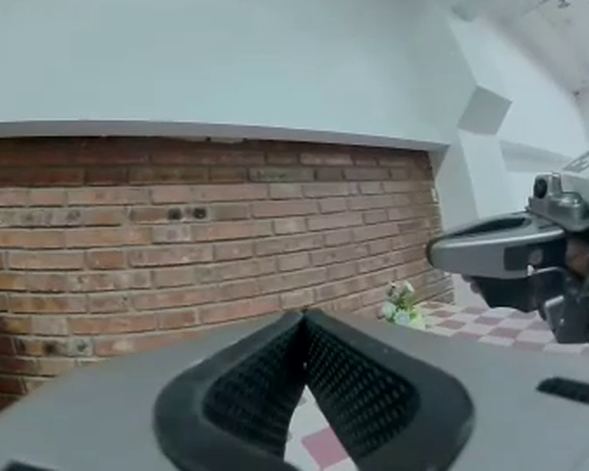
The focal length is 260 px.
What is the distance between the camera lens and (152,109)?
59.3 cm

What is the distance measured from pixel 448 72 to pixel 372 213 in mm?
770

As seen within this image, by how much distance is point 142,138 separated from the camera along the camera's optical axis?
70.2 centimetres

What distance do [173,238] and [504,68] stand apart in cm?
267.0

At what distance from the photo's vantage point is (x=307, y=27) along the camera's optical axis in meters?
0.80

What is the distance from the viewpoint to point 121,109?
56.0cm

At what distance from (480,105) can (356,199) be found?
766 mm

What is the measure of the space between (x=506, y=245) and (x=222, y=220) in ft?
2.42

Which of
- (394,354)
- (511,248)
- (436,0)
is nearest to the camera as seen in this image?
(394,354)

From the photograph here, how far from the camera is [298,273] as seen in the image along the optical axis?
2.879 feet

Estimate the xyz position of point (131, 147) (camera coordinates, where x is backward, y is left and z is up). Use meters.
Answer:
(-0.690, 0.495, 0.246)

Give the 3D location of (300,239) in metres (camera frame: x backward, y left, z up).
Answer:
(-0.890, -0.020, -0.015)

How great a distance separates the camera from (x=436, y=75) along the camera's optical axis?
1006 mm

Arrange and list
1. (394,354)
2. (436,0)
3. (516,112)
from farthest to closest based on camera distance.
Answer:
(516,112) > (436,0) > (394,354)

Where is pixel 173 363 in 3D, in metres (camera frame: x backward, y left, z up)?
(-0.077, 0.037, -0.041)

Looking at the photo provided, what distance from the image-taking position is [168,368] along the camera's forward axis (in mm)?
74

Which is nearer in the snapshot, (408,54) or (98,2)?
(98,2)

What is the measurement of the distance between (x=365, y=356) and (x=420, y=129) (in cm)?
115.5

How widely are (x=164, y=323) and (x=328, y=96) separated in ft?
2.89

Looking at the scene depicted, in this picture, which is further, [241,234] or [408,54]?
[408,54]

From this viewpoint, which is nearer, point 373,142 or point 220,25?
point 220,25

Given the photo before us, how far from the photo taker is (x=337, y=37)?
0.86m

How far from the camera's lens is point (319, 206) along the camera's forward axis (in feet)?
3.04
